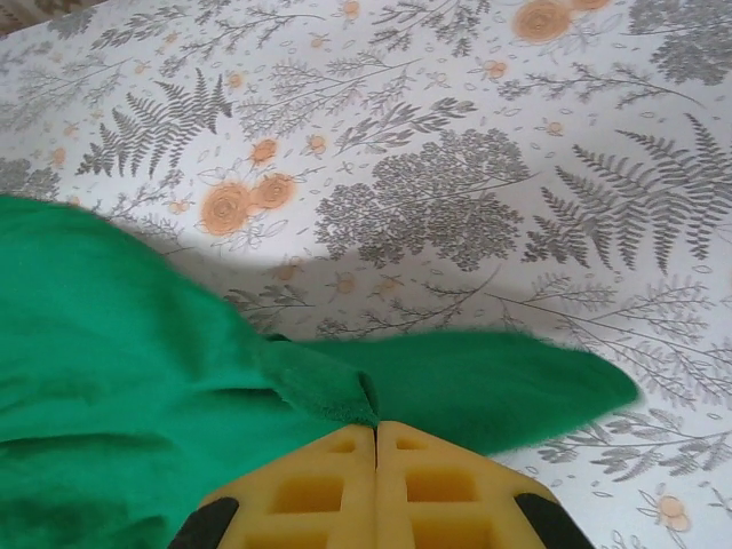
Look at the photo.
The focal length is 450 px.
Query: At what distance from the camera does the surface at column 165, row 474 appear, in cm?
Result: 28.3 centimetres
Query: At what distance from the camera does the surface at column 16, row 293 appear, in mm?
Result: 339 millimetres
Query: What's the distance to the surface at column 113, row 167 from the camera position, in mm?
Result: 392 millimetres
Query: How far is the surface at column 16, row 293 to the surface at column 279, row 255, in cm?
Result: 20.7 centimetres
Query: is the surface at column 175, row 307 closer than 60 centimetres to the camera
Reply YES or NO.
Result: YES
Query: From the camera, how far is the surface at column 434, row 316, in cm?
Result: 29.2 centimetres
